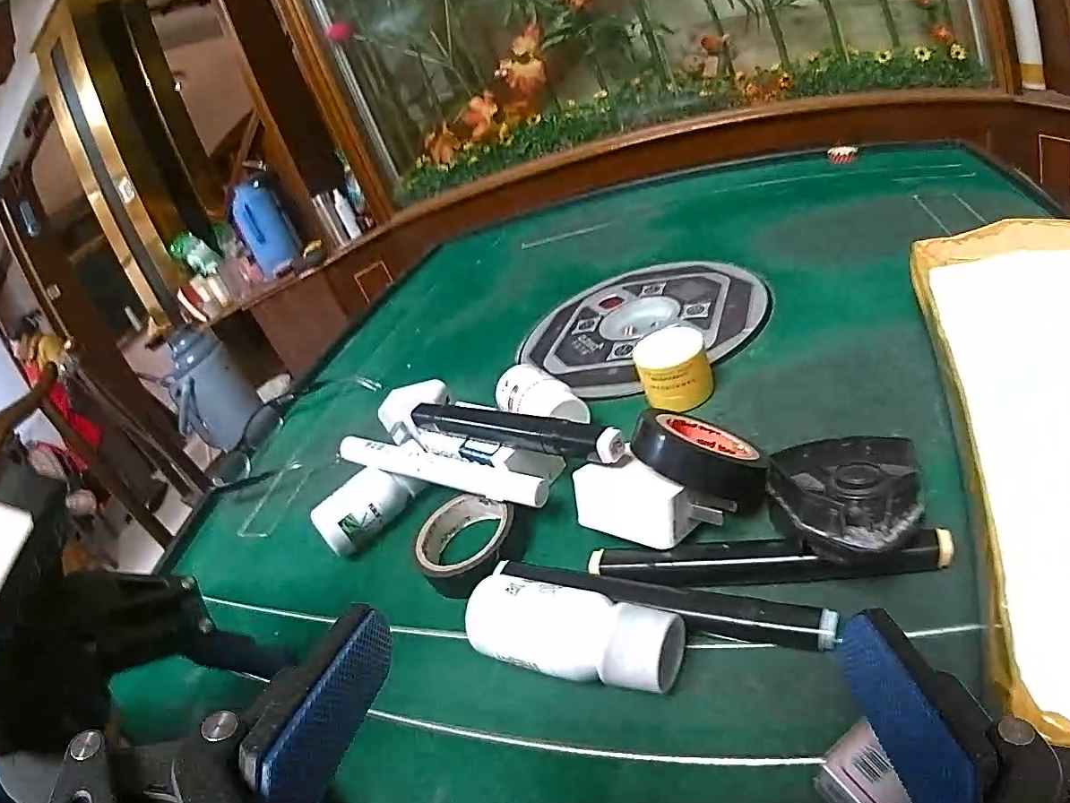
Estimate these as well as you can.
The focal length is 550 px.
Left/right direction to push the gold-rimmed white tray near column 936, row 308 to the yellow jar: left.
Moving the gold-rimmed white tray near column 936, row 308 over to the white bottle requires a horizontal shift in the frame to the left.
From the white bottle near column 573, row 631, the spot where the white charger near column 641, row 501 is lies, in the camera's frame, 3 centimeters right, 4 centimeters up and 4 centimeters forward.
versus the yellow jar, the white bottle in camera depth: closer
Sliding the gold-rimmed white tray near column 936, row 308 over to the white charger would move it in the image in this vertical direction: down.
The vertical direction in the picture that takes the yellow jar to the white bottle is down.
